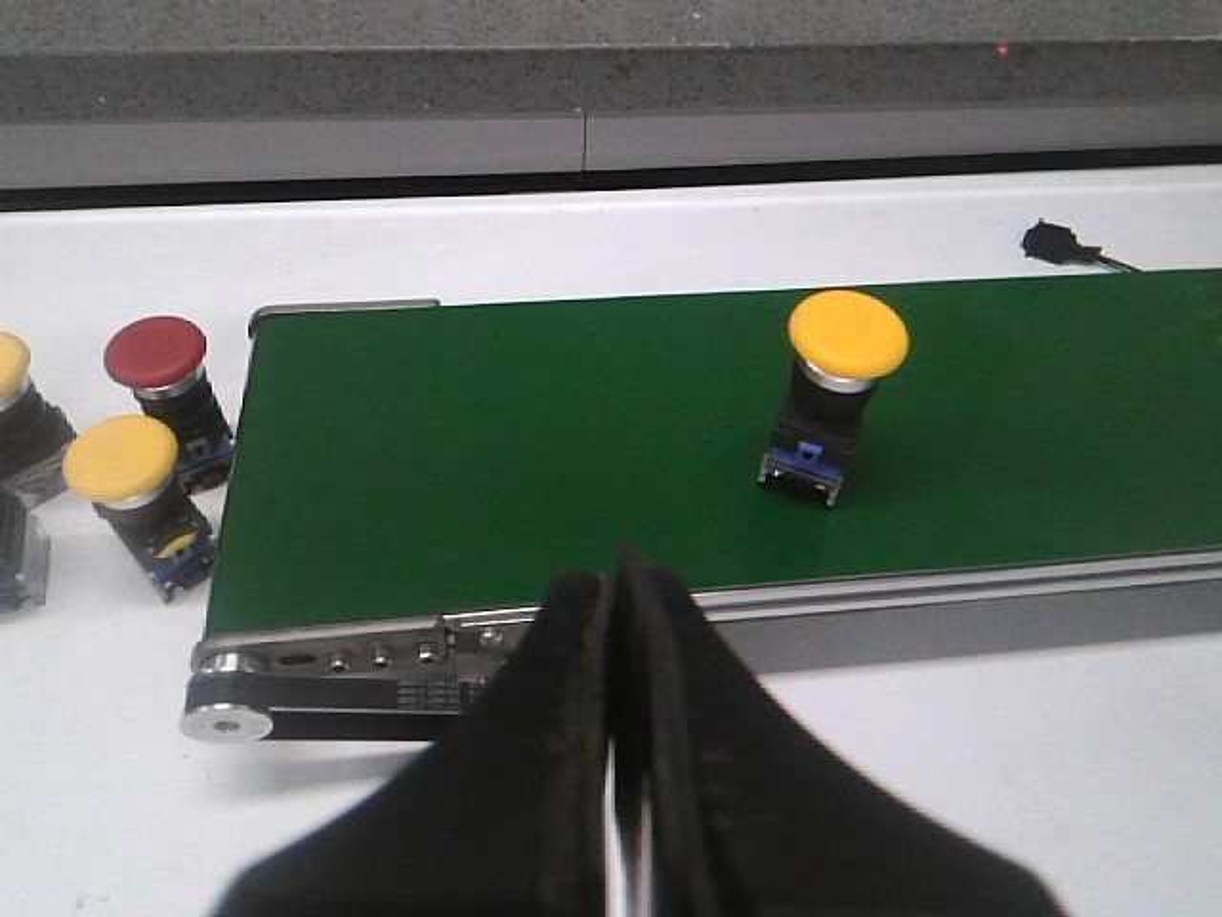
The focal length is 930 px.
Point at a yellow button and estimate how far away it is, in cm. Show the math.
Location: (846, 333)
Edges: (789, 334), (907, 334)
Apparent size = 907 - 789 = 118 px
Real size ≈ 3.8 cm
Distance from the camera = focal length × real size / apparent size = 930 × 3.8 / 118 = 29.9 cm
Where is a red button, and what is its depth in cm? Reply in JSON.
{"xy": [155, 352], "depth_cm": 37.6}
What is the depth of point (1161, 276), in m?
0.440
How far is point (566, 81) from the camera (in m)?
0.515
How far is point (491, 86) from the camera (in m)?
0.512
